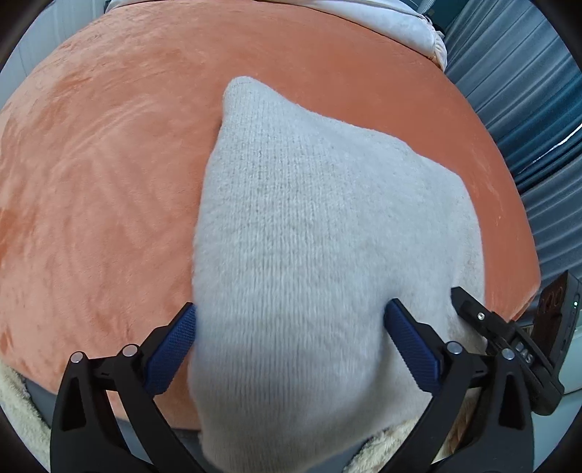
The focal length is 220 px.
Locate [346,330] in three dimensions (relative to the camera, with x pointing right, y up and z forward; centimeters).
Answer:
(2.6, -4.4, 9.7)

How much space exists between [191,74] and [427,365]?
32.9 cm

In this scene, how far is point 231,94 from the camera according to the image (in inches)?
5.70

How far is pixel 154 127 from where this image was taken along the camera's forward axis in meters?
0.158

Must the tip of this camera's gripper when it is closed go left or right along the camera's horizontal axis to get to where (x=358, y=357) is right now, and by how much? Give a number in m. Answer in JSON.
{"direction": "right", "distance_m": 0.034}

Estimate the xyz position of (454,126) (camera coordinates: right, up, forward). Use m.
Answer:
(0.414, 0.284, 0.398)

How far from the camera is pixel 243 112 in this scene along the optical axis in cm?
13.2

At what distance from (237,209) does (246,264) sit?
2.8 cm

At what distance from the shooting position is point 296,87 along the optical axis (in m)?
0.232

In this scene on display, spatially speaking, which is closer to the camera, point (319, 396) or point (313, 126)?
point (319, 396)

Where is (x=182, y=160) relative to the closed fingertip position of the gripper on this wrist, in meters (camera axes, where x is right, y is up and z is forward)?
(-0.087, 0.098, 0.026)

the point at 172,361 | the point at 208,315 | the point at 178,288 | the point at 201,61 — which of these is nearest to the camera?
the point at 172,361

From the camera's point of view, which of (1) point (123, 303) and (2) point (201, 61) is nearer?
(1) point (123, 303)

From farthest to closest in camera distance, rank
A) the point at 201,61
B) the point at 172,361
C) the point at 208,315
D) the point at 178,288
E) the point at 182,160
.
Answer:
the point at 201,61
the point at 182,160
the point at 178,288
the point at 208,315
the point at 172,361

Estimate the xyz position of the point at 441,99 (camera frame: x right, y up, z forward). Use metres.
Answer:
(0.455, 0.421, 0.461)

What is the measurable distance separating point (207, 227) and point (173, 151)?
0.318 feet

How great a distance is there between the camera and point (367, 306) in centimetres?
10.6

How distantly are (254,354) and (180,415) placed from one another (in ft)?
0.303

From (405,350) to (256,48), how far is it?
401mm

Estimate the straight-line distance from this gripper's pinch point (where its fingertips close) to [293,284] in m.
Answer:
0.037

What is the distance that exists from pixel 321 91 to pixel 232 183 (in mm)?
218

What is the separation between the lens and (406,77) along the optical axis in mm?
416

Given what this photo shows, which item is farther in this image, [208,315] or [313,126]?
[313,126]

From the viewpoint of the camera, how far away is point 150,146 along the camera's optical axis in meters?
0.152

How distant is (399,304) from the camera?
10.6 centimetres

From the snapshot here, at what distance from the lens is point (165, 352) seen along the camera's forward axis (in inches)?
2.81

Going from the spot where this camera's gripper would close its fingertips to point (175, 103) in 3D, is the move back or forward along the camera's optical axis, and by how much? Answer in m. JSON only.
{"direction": "forward", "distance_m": 0.043}
